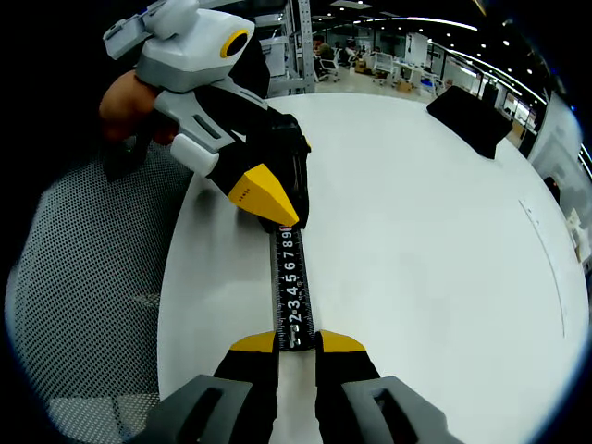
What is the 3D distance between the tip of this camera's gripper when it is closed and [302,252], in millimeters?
52

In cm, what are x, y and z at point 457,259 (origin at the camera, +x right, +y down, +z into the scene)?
(15.8, 2.5, 14.6)

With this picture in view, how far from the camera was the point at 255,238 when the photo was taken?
0.568 feet

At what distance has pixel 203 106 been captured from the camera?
11.7 centimetres

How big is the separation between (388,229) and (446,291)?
0.082 meters

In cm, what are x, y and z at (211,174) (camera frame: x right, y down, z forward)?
(-5.9, -4.1, 12.0)

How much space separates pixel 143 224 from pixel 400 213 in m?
0.288

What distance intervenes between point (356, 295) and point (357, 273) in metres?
0.018

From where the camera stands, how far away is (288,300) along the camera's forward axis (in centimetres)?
12.1

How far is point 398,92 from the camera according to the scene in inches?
87.16

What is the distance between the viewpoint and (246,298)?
0.142 m

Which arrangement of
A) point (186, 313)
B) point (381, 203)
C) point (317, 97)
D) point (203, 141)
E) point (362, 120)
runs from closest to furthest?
point (203, 141)
point (186, 313)
point (381, 203)
point (362, 120)
point (317, 97)

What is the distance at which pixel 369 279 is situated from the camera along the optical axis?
14.5cm

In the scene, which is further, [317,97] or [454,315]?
[317,97]

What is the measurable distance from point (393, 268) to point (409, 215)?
0.066 m

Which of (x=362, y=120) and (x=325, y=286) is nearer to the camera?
(x=325, y=286)

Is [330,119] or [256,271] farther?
[330,119]

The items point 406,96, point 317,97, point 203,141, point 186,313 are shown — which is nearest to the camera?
point 203,141

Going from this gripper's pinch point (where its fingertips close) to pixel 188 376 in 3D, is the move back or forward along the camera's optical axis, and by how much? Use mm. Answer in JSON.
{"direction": "back", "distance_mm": 21}

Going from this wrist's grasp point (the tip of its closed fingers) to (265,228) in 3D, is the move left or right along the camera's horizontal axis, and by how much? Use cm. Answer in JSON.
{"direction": "left", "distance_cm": 3.2}

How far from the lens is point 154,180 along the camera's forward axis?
204 mm

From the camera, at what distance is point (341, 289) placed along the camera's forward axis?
0.142m

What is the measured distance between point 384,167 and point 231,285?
21.9cm

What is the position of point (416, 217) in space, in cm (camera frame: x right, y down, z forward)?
(12.3, -1.7, 17.6)

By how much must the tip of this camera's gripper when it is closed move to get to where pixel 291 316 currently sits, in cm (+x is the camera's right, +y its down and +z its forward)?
(-0.8, -1.1, -1.1)

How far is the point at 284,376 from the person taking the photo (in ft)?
0.355

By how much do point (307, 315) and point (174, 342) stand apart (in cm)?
11.4
